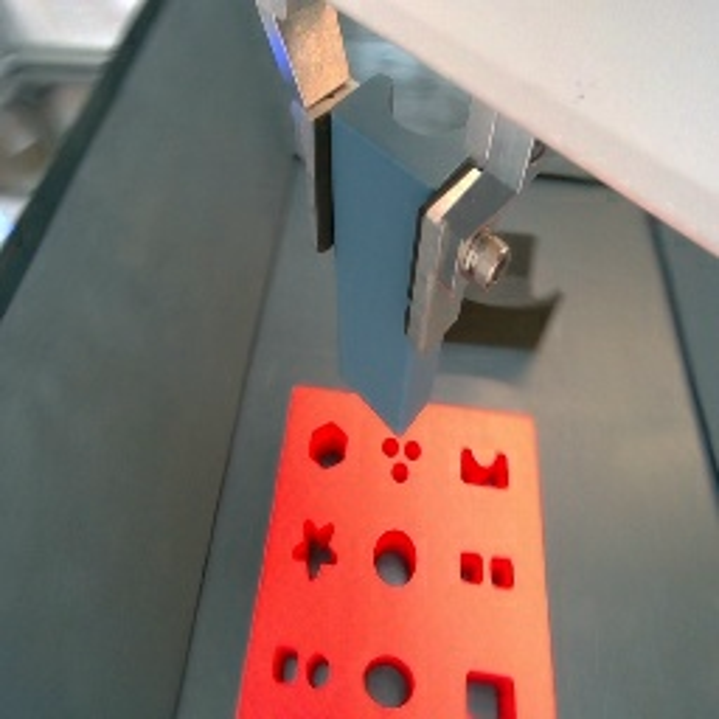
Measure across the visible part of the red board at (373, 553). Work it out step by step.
Real span ≈ 23.0 cm
Endpoints: (265, 553), (543, 553)
Span in the image = 543 - 265 = 278 px
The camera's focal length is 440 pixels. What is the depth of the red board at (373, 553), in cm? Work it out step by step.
Distance = focal length × real span / span in the image = 440 × 23.0 / 278 = 36.4 cm
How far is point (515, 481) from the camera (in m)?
0.39
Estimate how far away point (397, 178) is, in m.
0.11
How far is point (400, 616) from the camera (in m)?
0.34
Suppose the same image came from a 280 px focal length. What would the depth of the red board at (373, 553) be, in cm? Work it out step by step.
Distance = focal length × real span / span in the image = 280 × 23.0 / 278 = 23.2 cm
